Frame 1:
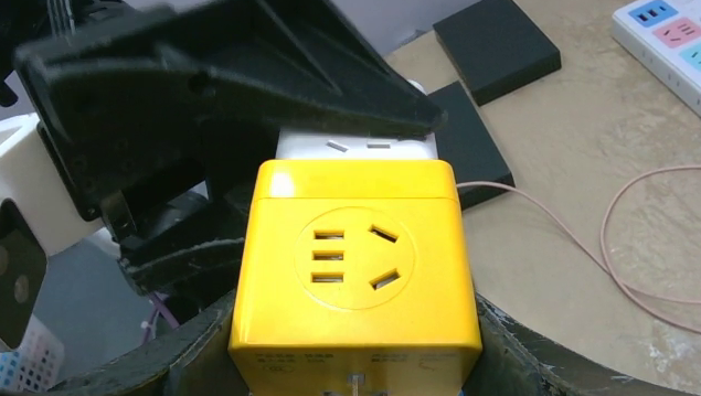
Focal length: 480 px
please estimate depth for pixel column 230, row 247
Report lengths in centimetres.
20.4 cm

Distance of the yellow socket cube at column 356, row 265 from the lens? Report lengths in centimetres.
11.8 cm

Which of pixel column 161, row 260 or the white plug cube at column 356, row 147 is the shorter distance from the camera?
the white plug cube at column 356, row 147

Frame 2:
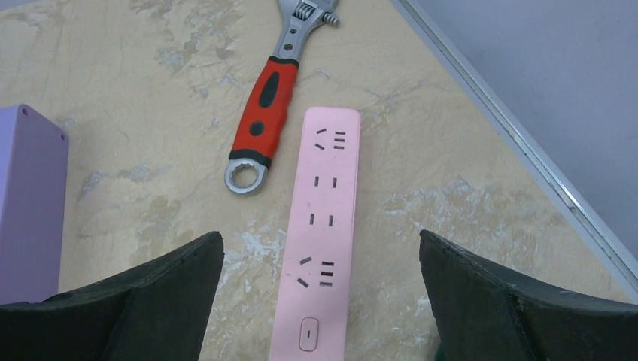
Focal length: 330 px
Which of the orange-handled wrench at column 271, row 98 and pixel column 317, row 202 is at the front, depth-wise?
pixel column 317, row 202

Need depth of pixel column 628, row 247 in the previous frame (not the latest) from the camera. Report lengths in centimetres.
38.3 cm

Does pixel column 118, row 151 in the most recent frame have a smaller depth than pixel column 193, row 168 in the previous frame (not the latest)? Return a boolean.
false

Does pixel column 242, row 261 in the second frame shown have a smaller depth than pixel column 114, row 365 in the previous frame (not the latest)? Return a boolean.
false

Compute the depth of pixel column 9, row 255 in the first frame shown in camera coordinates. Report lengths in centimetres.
16.0 cm

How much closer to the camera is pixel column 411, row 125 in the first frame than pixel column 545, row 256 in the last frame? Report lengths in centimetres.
8.0 cm

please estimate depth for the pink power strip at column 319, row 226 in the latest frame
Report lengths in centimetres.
21.9 cm

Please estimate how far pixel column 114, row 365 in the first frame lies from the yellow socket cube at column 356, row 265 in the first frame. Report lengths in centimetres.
5.7 cm

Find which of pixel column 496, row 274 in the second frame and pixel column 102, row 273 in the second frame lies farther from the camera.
pixel column 102, row 273 in the second frame

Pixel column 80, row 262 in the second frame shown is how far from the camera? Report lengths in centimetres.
23.7 cm

